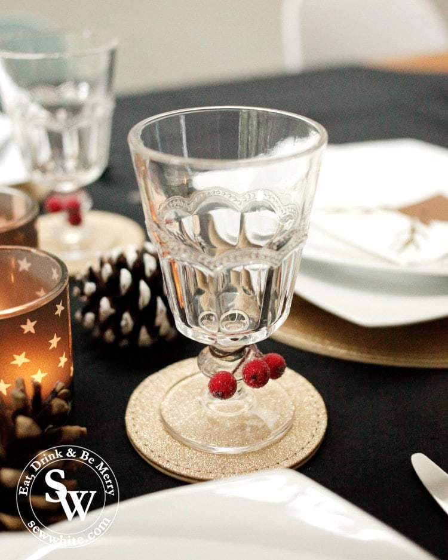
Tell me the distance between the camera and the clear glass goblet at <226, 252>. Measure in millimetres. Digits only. 442
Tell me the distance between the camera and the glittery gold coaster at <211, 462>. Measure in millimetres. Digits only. 445
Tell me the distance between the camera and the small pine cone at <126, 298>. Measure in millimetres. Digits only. 513
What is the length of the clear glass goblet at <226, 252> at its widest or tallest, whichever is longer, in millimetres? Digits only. 159
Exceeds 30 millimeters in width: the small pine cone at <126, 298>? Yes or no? Yes.
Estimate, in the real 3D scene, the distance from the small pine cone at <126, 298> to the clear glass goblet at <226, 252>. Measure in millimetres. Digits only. 90
